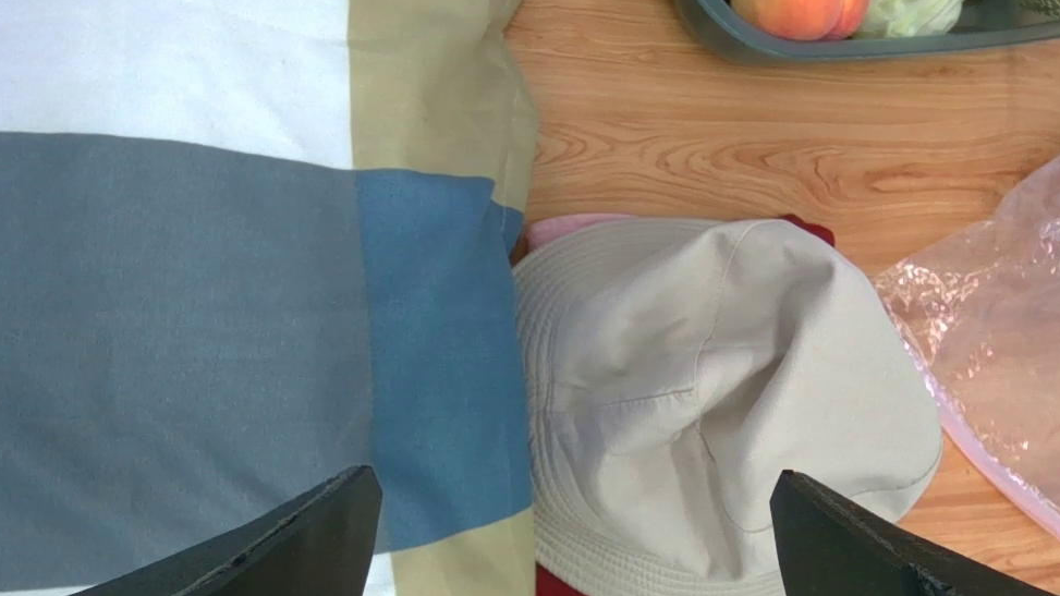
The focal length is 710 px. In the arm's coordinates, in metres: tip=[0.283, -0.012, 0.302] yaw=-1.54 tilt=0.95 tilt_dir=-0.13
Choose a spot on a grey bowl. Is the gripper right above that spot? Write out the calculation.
Grey bowl: at (735, 44)
Going straight down, the gripper lands at: (493, 459)
Gap right in the image ~ 0.142 m
Gap up in the image ~ 0.242 m
Image right, in the arm's axes = (cos(yaw), sin(yaw)) = (cos(-1.54), sin(-1.54)) = (0.031, -1.000)
Image up, in the arm's axes = (-sin(yaw), cos(yaw)) = (1.000, 0.031)
Move = gap right * image right + gap up * image up = 0.142 * (0.031, -1.000) + 0.242 * (1.000, 0.031) = (0.246, -0.134) m
New position = tip + move = (0.283, -0.012) + (0.246, -0.134) = (0.529, -0.146) m
Length of the move = sqrt(0.246**2 + (-0.134)**2) = 0.280 m
Lined up (within 0.02 m)? 0.280 >= 0.02, so no
